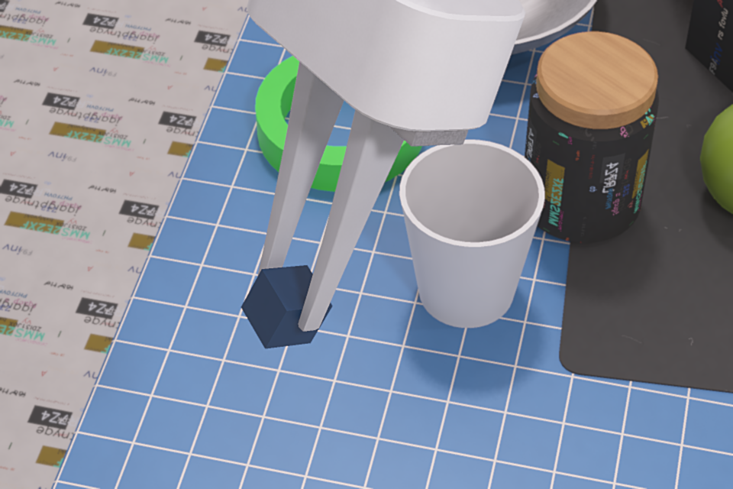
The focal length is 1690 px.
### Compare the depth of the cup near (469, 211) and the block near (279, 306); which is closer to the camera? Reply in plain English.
The block is closer.

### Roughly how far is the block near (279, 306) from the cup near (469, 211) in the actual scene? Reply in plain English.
Best guess: 38.7cm.

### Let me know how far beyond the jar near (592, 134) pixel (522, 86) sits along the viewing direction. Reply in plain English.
by 16.4cm

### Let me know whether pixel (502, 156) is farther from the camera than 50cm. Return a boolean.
True

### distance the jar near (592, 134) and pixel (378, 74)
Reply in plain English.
It comes to 42.5cm.

